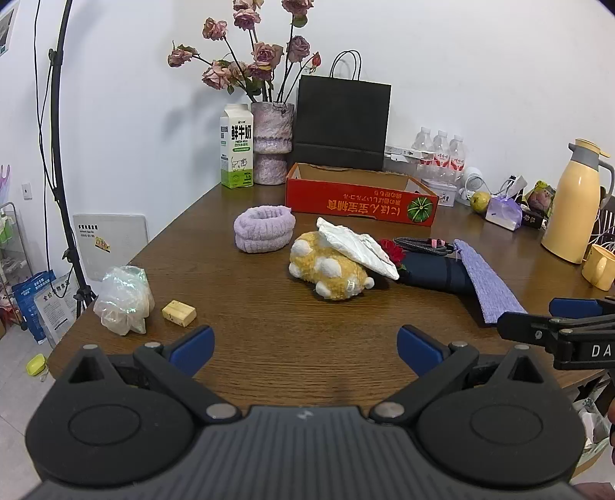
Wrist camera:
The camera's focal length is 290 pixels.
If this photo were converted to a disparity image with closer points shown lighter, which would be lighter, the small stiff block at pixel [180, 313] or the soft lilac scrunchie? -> the small stiff block
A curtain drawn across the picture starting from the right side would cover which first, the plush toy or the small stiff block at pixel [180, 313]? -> the plush toy
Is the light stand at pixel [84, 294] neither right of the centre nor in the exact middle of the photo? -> yes
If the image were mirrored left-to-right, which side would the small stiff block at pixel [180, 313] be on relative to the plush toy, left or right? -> right
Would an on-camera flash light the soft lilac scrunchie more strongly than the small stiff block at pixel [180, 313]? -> no
